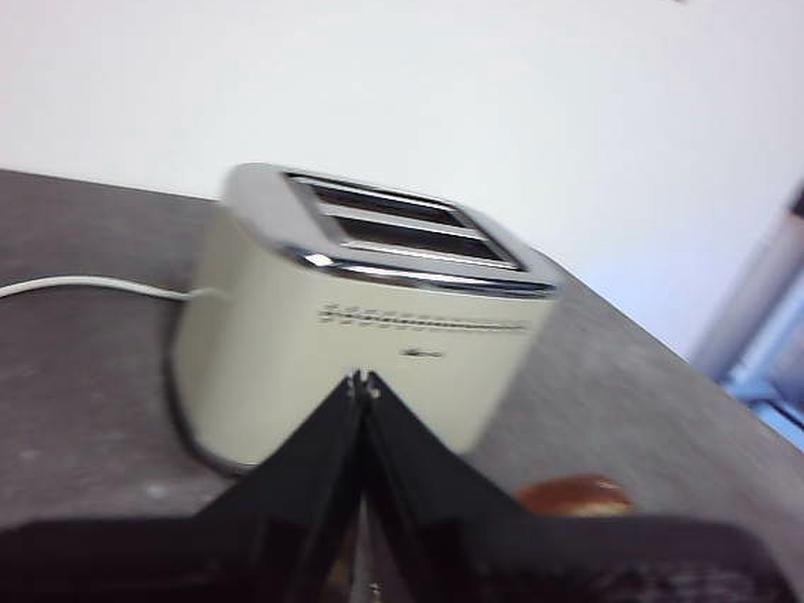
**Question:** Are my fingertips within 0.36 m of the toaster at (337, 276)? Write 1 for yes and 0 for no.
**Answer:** 1

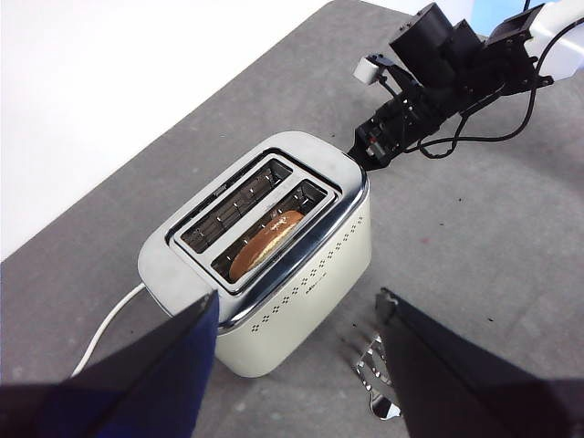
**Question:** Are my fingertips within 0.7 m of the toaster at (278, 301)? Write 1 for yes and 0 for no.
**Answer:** 1

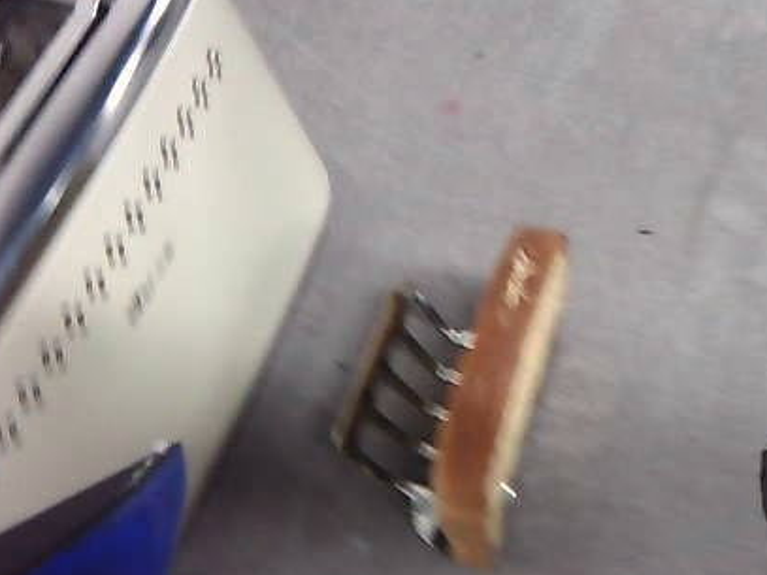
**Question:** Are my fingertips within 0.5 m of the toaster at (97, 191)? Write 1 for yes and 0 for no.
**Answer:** 1

